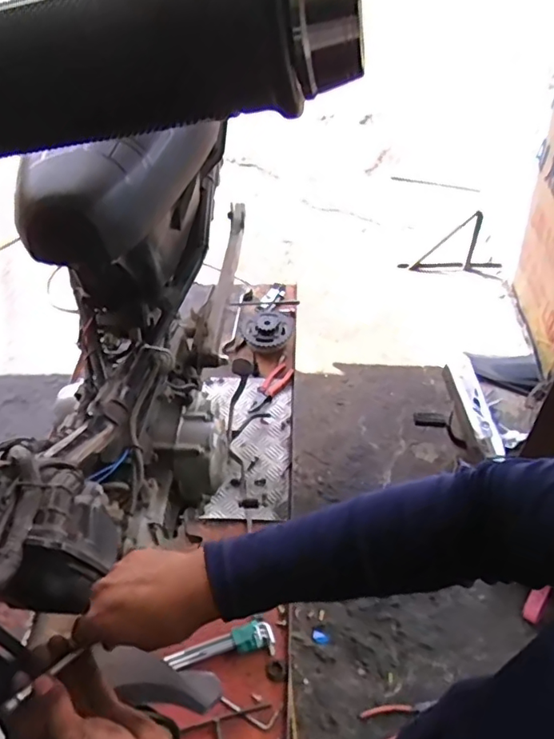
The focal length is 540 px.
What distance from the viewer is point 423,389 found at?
193.0 centimetres

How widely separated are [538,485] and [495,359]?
5.521 feet

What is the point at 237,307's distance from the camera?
5.178 feet

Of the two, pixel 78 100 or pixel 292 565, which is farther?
pixel 292 565

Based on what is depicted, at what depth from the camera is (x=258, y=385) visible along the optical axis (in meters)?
1.405

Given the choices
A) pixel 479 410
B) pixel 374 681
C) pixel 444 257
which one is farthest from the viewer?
pixel 444 257

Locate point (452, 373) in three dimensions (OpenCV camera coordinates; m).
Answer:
(0.578, 0.016, 1.772)

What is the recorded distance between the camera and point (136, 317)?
81.9cm

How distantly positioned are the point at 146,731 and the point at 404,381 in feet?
5.505

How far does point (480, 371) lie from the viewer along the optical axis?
192.9cm

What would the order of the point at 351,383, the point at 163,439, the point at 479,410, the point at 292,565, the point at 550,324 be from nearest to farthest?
the point at 292,565 → the point at 163,439 → the point at 550,324 → the point at 479,410 → the point at 351,383

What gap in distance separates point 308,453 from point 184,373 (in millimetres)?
840

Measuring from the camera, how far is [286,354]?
1.442 meters

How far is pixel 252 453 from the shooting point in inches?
50.04

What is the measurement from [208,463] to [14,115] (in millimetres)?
744

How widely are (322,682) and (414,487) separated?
43.57 inches

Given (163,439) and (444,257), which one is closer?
(163,439)

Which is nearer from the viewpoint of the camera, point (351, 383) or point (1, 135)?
point (1, 135)

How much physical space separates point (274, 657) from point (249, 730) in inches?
4.75

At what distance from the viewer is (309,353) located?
6.652 ft

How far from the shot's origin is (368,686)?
4.269 ft

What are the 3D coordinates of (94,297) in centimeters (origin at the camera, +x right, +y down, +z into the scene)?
(-27.7, -10.8, 82.0)

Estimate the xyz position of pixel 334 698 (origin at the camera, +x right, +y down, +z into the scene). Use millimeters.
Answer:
(140, 797, 1282)
